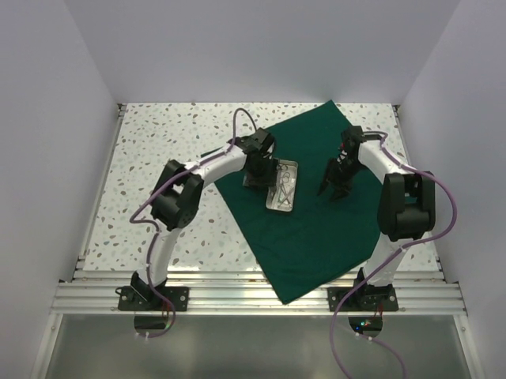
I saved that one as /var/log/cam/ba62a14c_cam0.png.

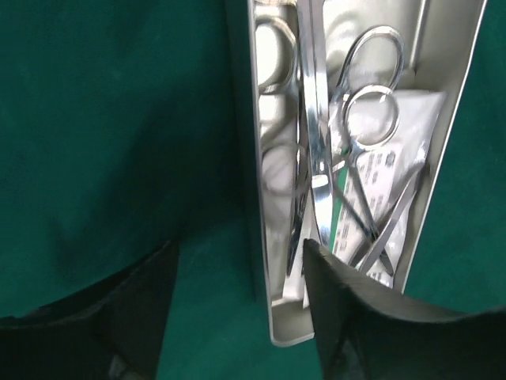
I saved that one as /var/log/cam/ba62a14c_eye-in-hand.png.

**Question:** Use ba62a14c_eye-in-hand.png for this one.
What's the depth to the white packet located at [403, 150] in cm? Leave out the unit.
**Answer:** 14.6

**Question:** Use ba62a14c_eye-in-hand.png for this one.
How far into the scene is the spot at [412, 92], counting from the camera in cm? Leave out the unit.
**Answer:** 13.6

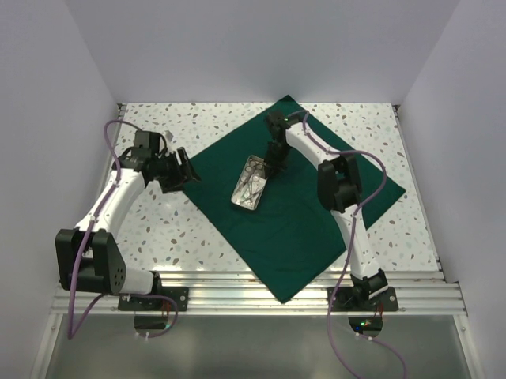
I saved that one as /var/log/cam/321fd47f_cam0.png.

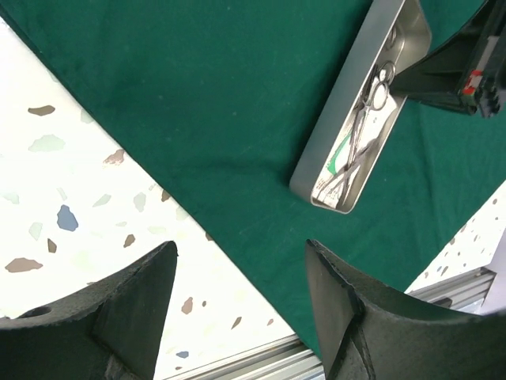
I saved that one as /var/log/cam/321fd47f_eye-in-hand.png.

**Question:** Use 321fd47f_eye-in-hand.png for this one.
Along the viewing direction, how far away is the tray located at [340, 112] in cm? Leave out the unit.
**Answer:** 28.5

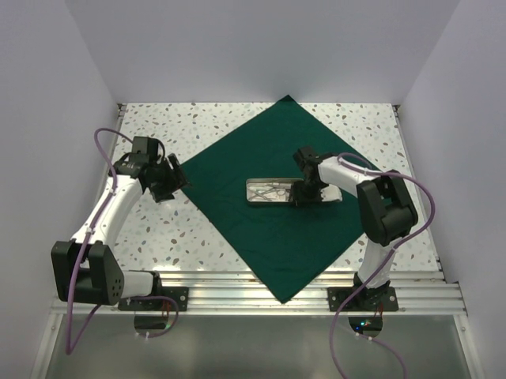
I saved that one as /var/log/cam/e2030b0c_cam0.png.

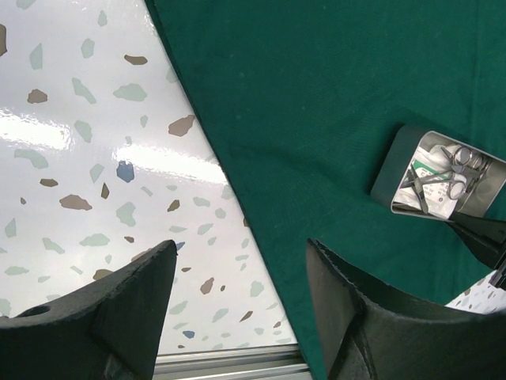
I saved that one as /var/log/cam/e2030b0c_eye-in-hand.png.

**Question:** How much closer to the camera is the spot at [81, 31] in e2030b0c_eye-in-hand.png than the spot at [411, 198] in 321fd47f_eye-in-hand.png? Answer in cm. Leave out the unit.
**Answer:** 25.6

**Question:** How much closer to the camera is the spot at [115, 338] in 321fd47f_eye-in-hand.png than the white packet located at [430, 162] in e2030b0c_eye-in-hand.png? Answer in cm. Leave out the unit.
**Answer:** 26.1

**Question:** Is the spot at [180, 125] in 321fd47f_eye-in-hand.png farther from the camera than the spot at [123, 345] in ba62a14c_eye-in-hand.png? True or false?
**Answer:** True

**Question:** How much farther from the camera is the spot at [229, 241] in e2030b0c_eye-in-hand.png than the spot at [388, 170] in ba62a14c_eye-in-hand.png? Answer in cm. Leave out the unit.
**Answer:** 14.8

